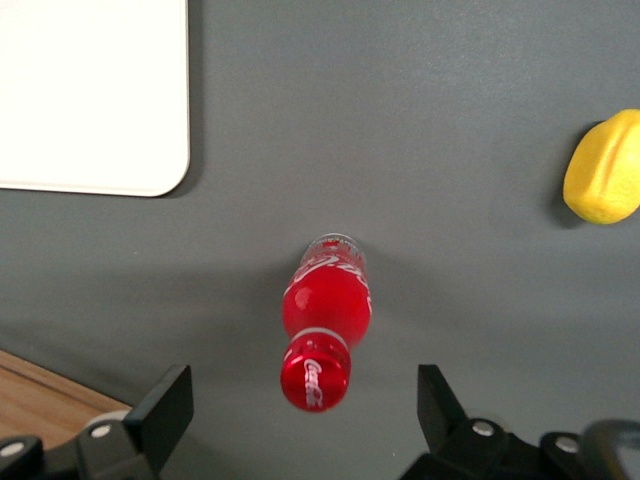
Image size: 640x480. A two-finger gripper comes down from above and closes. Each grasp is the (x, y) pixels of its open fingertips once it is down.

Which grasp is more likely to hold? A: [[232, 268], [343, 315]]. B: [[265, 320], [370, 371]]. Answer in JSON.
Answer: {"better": "B", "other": "finger_hits_object"}

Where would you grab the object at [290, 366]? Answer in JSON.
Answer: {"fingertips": [[265, 340], [373, 353]]}

